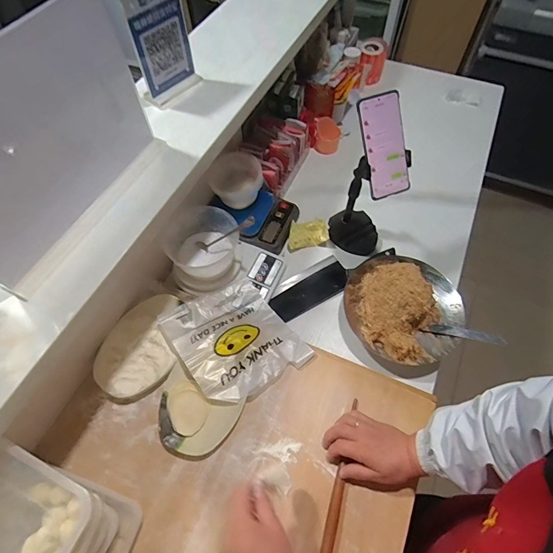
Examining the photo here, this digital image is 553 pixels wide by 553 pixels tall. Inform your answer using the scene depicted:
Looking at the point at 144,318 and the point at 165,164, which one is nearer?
the point at 165,164

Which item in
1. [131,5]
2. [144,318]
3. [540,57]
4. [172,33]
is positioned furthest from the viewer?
[540,57]

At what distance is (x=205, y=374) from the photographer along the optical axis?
0.60 m

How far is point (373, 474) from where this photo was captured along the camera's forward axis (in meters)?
0.52

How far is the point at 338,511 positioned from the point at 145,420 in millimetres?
343

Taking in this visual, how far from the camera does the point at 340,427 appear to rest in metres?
0.55

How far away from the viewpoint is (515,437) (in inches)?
15.35

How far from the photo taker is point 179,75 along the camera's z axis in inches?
24.08

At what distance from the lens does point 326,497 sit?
541mm

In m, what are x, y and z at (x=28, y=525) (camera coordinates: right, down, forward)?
(-0.283, 0.285, 0.401)

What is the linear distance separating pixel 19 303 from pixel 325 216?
29.91 inches

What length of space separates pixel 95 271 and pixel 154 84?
1.127 feet

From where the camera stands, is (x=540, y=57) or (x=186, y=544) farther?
(x=540, y=57)

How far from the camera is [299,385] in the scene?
0.62 meters

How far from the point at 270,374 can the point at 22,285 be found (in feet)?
1.27

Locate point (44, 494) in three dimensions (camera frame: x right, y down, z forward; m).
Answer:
(-0.263, 0.247, 0.397)

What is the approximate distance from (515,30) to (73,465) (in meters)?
1.98

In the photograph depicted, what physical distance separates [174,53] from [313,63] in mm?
509

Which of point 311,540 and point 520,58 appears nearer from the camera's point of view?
point 311,540

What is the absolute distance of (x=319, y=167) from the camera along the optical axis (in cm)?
96.3

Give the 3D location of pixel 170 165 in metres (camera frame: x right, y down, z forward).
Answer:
(-0.161, -0.169, 0.532)

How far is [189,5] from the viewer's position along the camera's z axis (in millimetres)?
2077

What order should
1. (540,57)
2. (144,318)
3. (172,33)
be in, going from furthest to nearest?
(540,57) > (144,318) > (172,33)
